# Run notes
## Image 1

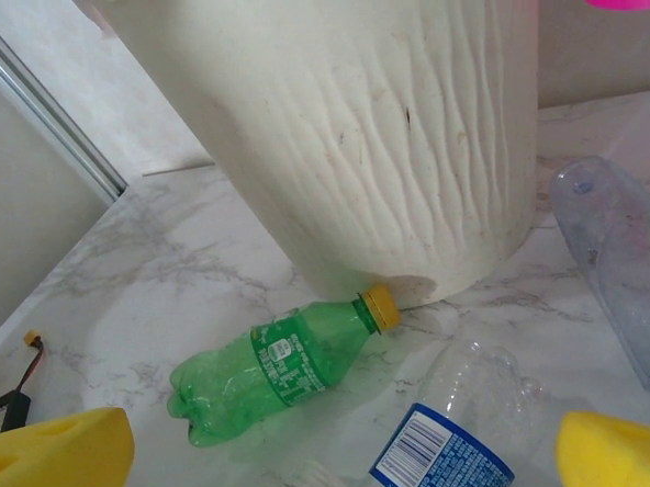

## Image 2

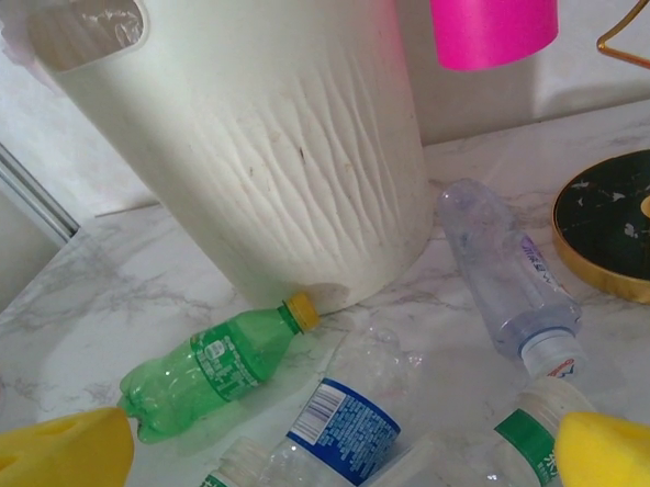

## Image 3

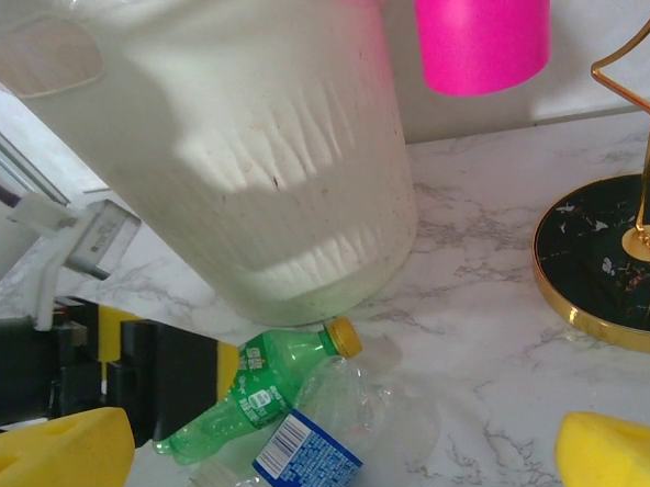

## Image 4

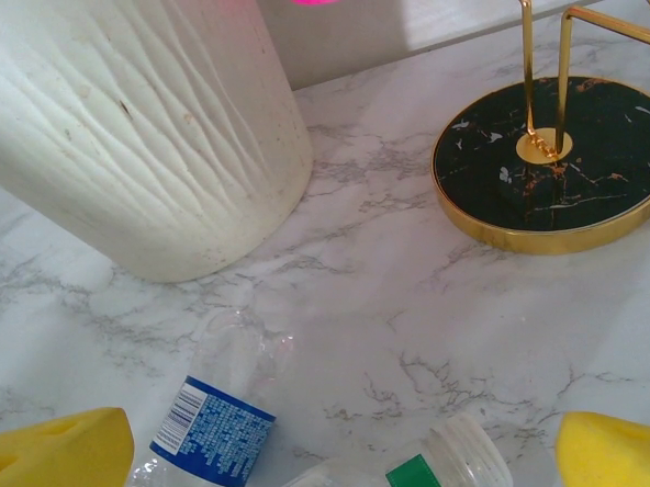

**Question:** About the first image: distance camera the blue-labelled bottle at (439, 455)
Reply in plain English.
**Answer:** The depth of the blue-labelled bottle at (439, 455) is 0.190 m.

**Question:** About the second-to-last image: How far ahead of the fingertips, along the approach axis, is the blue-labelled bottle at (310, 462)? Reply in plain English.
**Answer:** The axial distance from the jaws to the blue-labelled bottle at (310, 462) is 0.108 m.

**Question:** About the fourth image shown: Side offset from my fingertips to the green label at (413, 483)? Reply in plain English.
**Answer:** Taken left-right from the claw, the green label at (413, 483) is located 0.030 m to the right.

